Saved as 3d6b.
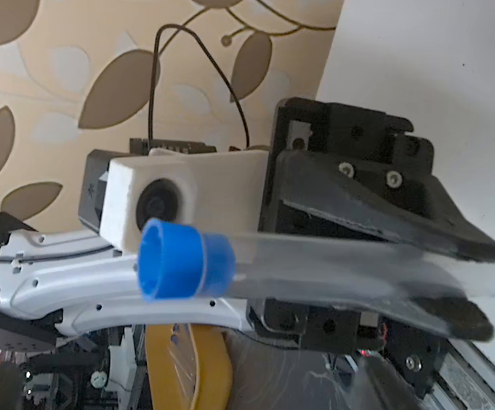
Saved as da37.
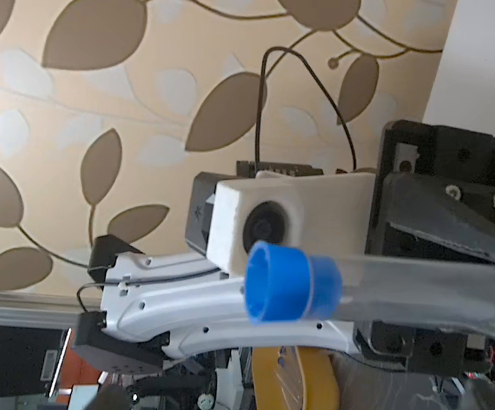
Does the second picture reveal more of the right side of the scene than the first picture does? No
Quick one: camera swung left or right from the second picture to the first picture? Right
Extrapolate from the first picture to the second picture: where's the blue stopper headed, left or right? Right
